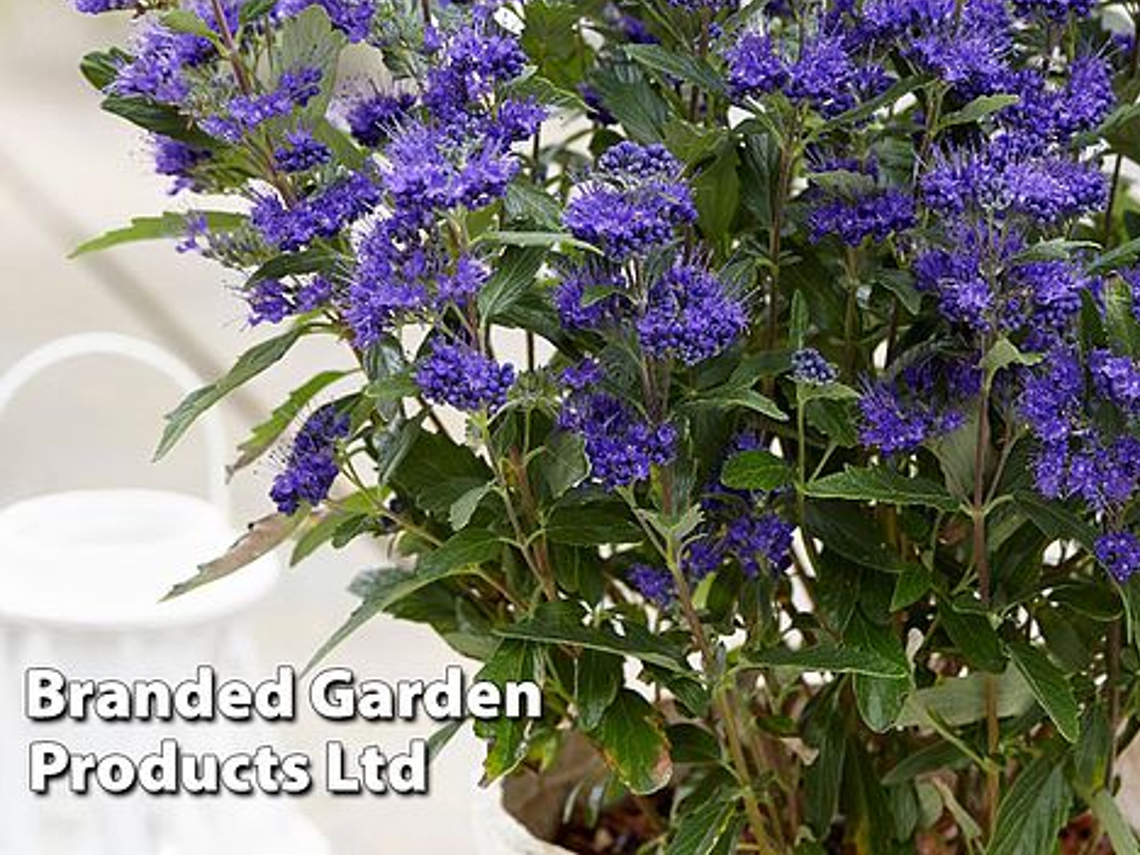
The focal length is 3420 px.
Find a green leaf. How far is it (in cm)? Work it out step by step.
Position in the image: (595, 636)
Edge pixels: (498, 629), (685, 658)
Span in the image = √((685 − 498)² + (658 − 629)²) = 189 px
Physical span ≈ 8.1 cm
Distance = focal length × physical span / span in the image = 3420 × 8.1 / 189 = 146.6 cm
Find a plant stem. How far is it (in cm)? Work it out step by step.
Position in the image: (985, 600)
Edge pixels: (985, 376), (990, 834)
Span in the image = √((990 − 985)² + (834 − 376)²) = 458 px
Physical span ≈ 19.7 cm
Distance = focal length × physical span / span in the image = 3420 × 19.7 / 458 = 147.1 cm
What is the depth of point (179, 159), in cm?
148.7
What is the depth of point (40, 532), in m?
1.707
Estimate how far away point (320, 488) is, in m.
1.479
